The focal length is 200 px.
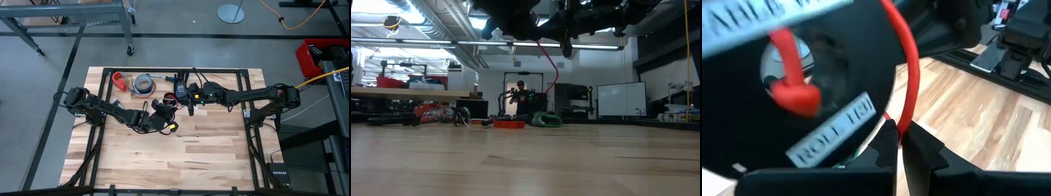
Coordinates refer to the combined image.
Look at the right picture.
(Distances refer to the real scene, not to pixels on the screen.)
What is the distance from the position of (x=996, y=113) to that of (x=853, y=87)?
422 millimetres

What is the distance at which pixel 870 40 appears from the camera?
0.067 meters

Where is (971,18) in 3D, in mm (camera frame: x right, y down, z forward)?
(50, -41, 105)

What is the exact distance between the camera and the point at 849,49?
6.3 cm

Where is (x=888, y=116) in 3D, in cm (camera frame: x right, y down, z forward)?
(2.4, 3.5, 38.8)

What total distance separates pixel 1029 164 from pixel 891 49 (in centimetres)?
36.4

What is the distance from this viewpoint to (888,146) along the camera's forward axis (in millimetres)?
73

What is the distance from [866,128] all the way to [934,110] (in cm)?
35.5

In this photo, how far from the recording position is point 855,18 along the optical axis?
62 mm

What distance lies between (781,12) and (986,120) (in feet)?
1.376

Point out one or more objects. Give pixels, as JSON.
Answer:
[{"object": "black plastic cable-wire spool", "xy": [767, 74]}]

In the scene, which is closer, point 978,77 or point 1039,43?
point 1039,43

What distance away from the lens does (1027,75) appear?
0.466m

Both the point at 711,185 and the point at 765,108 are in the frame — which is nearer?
the point at 765,108

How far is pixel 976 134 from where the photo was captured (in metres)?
0.365

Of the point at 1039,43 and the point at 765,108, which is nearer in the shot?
the point at 765,108

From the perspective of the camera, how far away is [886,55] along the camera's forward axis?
0.237ft

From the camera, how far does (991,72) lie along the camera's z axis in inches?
18.92
